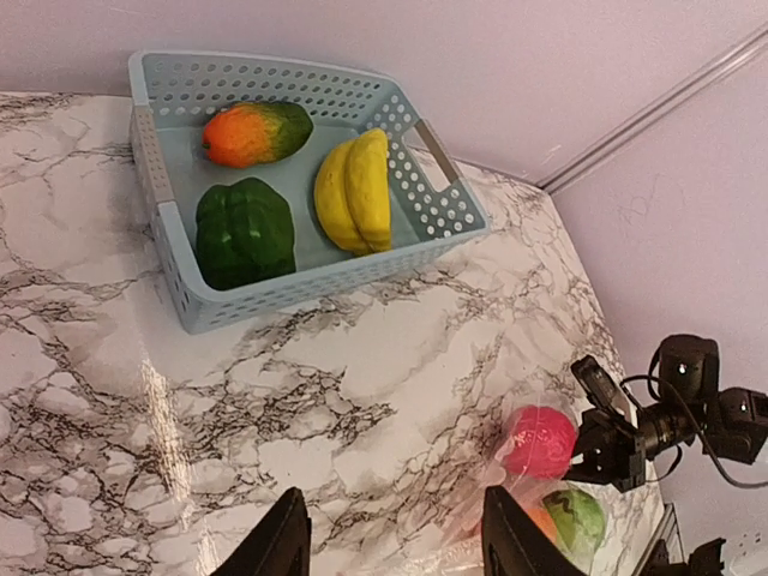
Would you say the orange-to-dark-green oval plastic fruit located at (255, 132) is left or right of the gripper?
Left
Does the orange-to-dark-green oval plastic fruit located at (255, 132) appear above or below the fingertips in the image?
Above
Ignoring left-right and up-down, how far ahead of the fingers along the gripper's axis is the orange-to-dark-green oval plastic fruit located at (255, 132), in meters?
Around 0.266 meters
